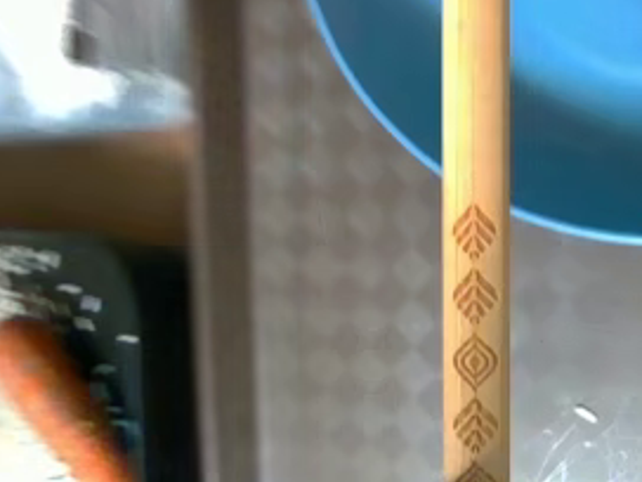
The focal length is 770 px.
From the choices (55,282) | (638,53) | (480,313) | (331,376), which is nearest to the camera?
(480,313)

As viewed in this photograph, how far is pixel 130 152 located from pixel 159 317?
77 millimetres

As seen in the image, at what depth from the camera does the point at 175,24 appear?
285 millimetres

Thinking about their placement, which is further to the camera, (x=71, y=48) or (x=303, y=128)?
(x=303, y=128)

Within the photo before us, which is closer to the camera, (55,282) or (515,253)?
(515,253)

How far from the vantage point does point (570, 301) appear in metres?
0.23

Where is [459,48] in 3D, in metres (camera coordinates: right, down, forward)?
(0.015, -0.021, 0.083)

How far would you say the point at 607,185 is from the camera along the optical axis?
18.9 cm

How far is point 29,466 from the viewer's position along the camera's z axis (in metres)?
0.37

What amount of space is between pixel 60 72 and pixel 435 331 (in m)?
0.14

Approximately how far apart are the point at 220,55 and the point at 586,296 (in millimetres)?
155

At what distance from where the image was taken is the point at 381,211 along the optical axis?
0.26 metres

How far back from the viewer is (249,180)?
0.954 feet

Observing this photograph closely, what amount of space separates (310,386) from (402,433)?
0.130ft

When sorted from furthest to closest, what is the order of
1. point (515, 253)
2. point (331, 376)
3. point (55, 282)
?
1. point (55, 282)
2. point (331, 376)
3. point (515, 253)

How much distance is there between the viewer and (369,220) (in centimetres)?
26.3

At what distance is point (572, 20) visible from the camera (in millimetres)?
219

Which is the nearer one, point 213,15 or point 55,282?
point 213,15

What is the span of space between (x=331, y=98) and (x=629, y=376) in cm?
13.5

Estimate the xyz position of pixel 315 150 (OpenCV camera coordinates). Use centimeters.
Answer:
(-0.1, -3.1, 27.4)

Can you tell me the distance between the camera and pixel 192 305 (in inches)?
11.62

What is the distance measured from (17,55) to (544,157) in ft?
0.52

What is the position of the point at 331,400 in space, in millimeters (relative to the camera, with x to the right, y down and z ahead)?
(5, 57, 275)
